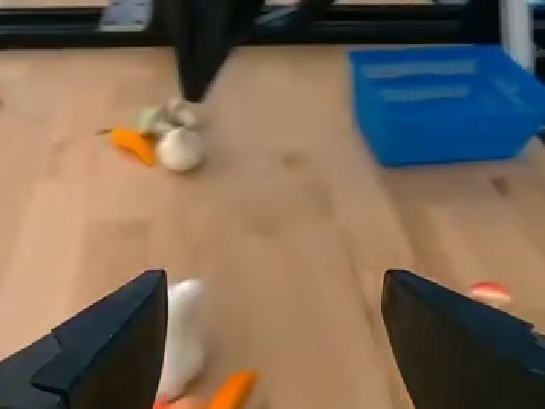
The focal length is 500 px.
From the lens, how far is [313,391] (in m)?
0.28

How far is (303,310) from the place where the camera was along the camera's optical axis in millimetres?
319

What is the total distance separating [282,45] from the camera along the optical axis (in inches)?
23.18

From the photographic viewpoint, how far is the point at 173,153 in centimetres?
40.2

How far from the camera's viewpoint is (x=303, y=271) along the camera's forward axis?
0.34 m

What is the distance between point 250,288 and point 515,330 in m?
0.26

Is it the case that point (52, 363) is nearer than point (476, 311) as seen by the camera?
Yes

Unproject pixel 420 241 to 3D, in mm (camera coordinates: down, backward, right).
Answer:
(27, -372, 107)

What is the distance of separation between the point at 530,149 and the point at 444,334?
44.0cm

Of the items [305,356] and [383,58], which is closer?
[305,356]

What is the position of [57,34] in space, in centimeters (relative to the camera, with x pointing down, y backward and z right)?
(-19.2, -54.5, -24.4)

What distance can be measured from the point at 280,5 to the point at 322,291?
1.360ft

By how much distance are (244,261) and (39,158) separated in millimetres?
206

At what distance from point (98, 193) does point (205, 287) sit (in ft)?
0.42

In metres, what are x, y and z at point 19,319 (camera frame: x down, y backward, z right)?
(0.072, -0.295, -0.158)

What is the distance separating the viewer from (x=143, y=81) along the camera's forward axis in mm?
510

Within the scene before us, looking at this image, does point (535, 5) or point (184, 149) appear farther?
point (535, 5)

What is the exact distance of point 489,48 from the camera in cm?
48.5

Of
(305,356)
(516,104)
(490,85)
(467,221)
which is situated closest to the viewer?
(305,356)

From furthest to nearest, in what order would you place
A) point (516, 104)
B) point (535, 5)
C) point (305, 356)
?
point (535, 5) → point (516, 104) → point (305, 356)

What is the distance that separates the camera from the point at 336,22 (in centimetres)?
60.4

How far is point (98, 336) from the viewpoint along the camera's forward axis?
72mm

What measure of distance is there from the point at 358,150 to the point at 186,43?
0.725 ft
